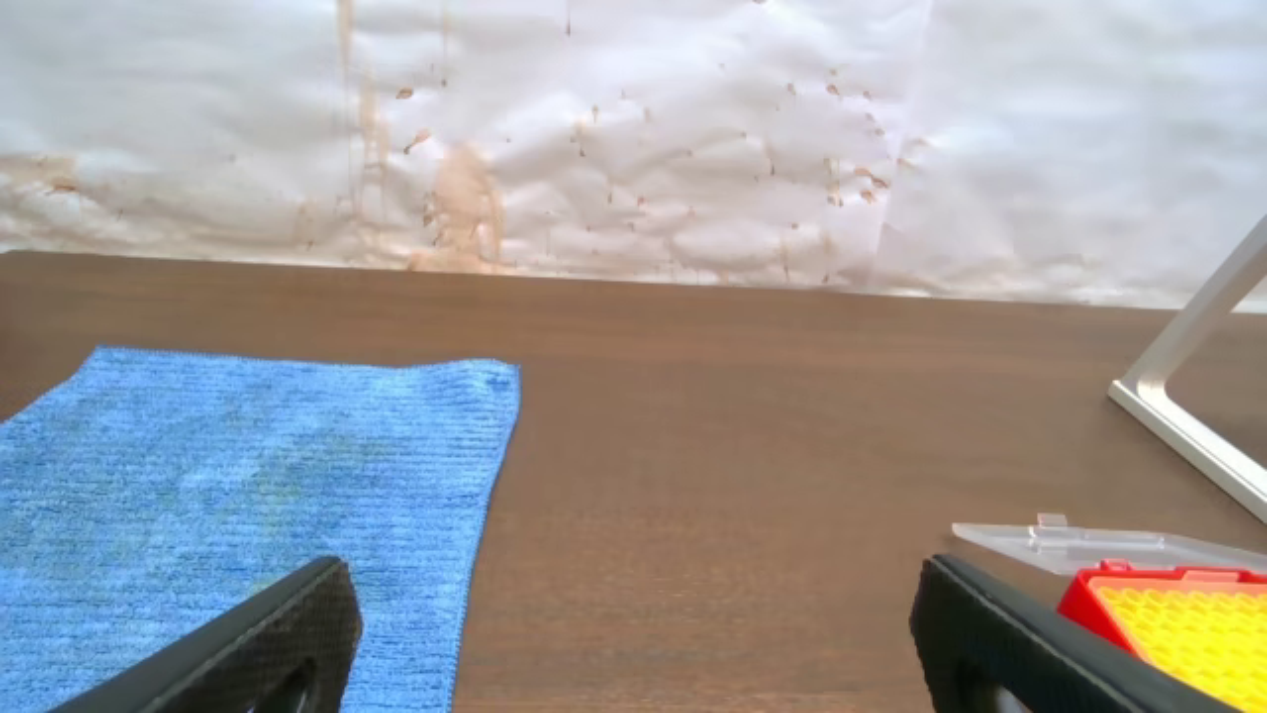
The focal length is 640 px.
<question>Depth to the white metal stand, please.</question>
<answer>0.464 metres</answer>
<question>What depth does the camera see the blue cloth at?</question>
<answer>0.333 metres</answer>
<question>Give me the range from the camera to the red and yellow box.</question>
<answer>0.235 metres</answer>
